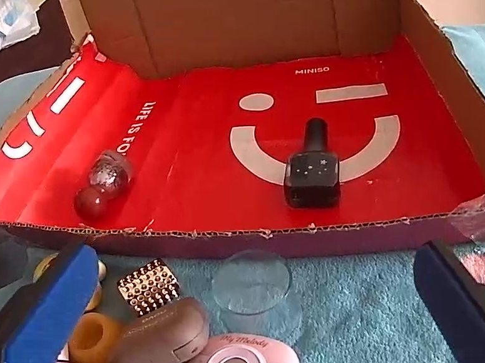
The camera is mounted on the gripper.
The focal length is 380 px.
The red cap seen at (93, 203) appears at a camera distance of 0.253 m.
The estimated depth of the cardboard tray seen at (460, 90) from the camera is 0.214 m.
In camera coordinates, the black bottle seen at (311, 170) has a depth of 0.236 m.
